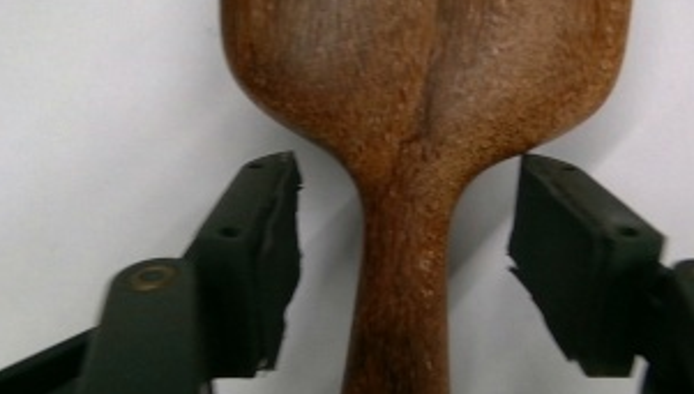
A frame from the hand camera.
Estimate how far from the lens the handle near (402, 307) is. Measure in cm. A rough figure will do.
10

So how far away from us is pixel (561, 38) in this picture (cm)? A rough figure will do.
9

depth check: pixel (637, 12) beyond pixel (589, 330)? True or false?
true

Distance, pixel (114, 86) to the handle near (402, 307) (cm)? A rough figure will do.
10

In this picture, how far from the camera is pixel (409, 337) (cm)? A rough figure will do.
10

Pixel (549, 279) vs pixel (300, 160): is the first one nearer the camera? True or false?
true

